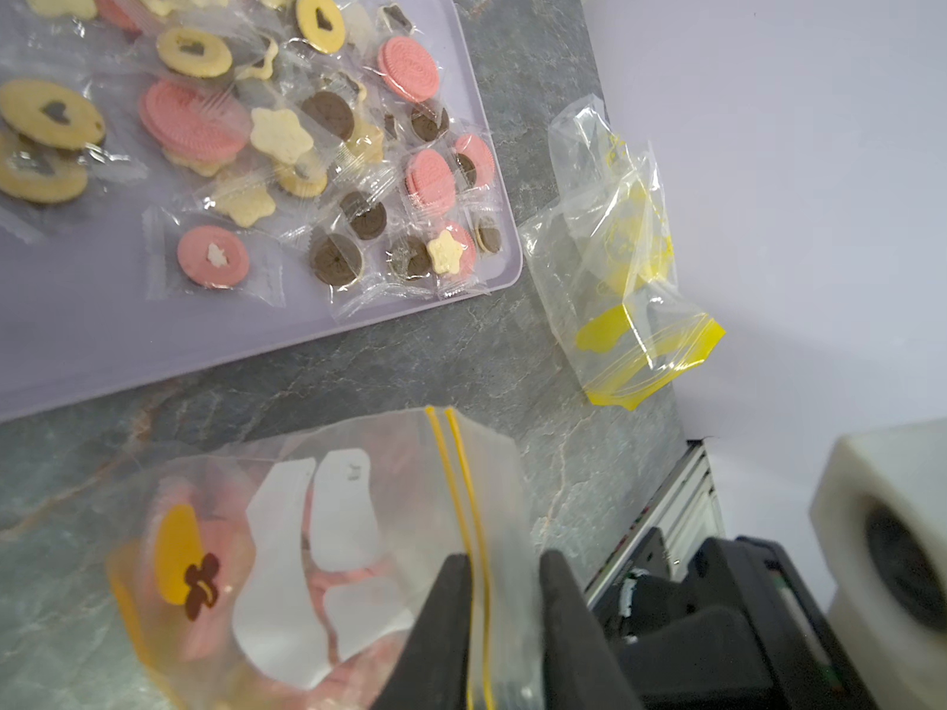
Operator: left or right: which way does the ziploc bag at 635,333 go to reach the lilac tray at 43,329?
Options: right | left
Robot: left
Operator: Moving the ziploc bag at 635,333 so it sits at the lilac tray at 43,329: farther from the camera, or closer to the camera?
Options: closer | farther
Robot: closer
